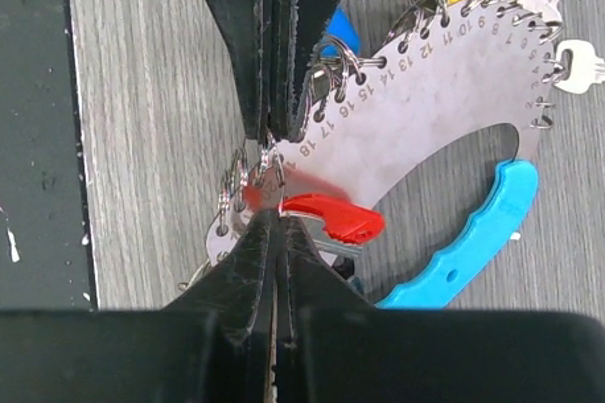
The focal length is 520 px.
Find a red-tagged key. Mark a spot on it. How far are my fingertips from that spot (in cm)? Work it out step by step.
Where the fingertips would meet: pixel (276, 227), depth ~ 14.9 cm
Red-tagged key: pixel (350, 223), depth ~ 17.4 cm
Ahead = object depth - fingertip depth = 17.4 - 14.9 = 2.5 cm
Right of the fingertips ~ 2.4 cm
Down from the fingertips ~ 0.2 cm
Distance = sqrt(ahead**2 + right**2 + down**2) = sqrt(2.5**2 + 2.4**2 + 0.2**2) = 3.5 cm
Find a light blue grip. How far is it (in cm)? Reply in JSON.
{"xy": [456, 264], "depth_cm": 22.4}
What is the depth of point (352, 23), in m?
0.231
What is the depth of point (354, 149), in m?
0.181
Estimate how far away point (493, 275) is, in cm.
23.9
